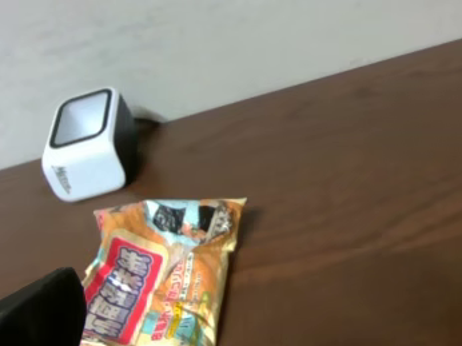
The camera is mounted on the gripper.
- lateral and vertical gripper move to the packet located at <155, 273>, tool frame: 9.9 cm to the left, 14.1 cm down
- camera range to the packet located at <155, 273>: 31.0 cm
